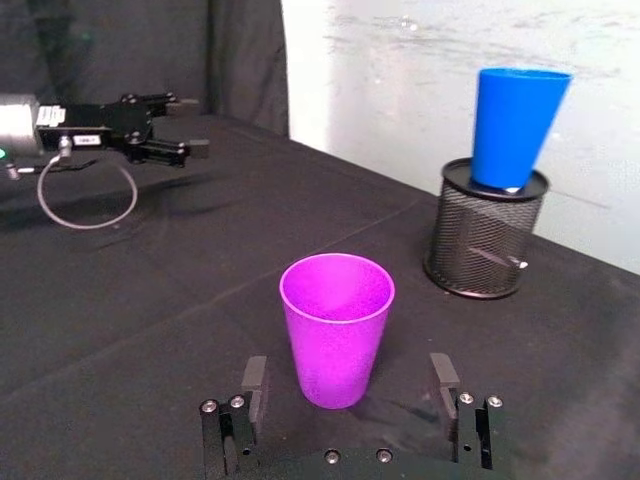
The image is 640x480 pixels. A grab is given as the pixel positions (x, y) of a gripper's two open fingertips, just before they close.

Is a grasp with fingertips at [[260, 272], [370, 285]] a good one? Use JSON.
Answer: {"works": false, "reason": "slips"}

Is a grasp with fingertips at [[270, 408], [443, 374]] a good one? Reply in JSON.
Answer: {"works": false, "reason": "slips"}

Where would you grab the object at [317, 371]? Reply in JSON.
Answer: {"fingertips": [[263, 316], [407, 324]]}

